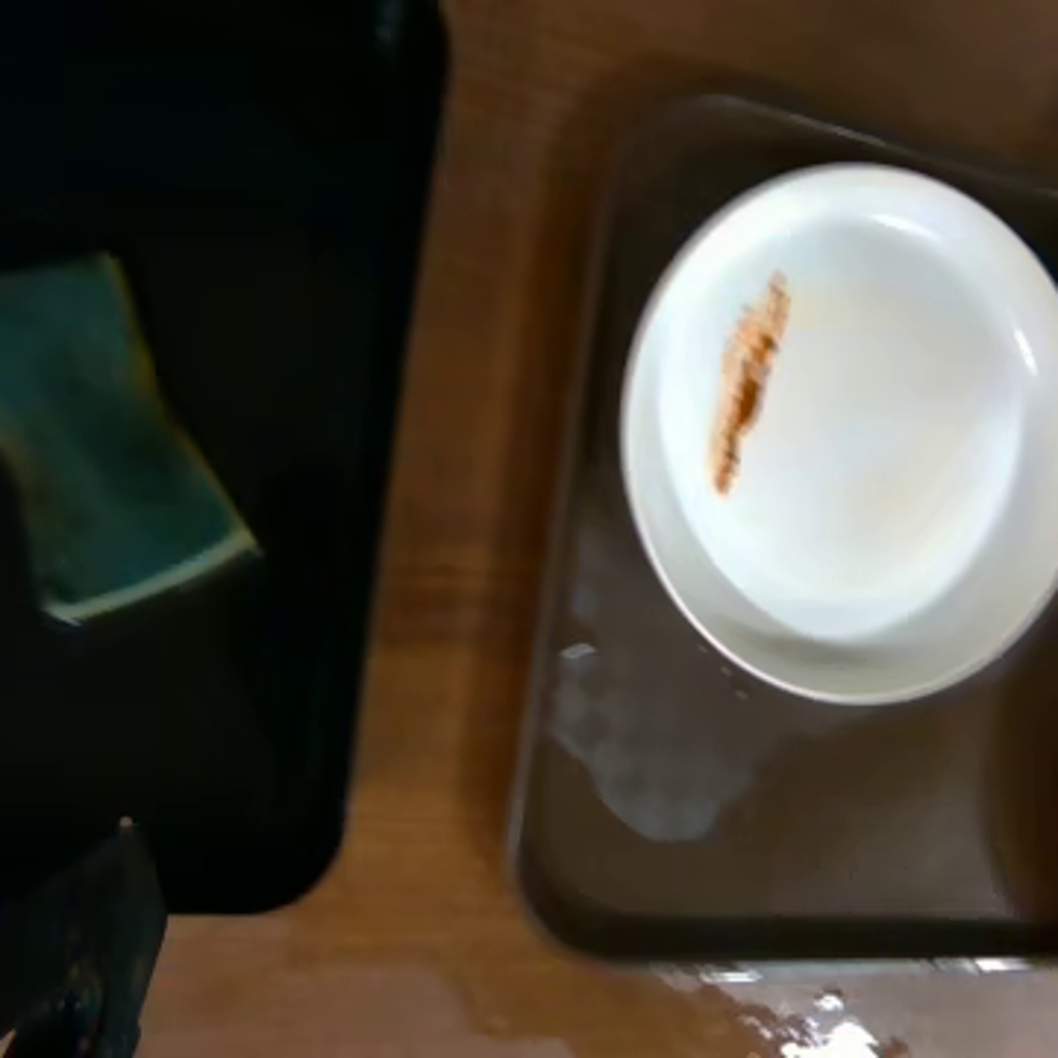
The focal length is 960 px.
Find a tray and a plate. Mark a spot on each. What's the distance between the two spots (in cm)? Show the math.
Tray: pixel (753, 824), depth ≈ 35.2 cm
Plate: pixel (865, 474), depth ≈ 35.7 cm
Gap in the image plane ≈ 13.6 cm
Depth gap = 35.7 - 35.2 = 0.5 cm
Distance = sqrt(gap in the image plane^2 + depth gap^2) = sqrt(13.6^2 + 0.5^2) = 13.6 cm
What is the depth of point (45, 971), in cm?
7.8
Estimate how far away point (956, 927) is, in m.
0.38
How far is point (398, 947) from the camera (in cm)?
31.6
